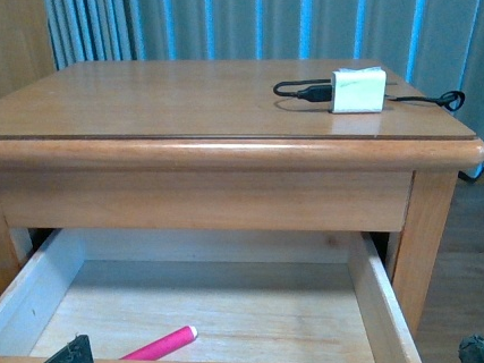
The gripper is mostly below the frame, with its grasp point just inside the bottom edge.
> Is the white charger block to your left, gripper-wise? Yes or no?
No.
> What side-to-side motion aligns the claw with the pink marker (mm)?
60 left
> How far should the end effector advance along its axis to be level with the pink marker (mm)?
261
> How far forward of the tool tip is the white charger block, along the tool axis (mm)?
355
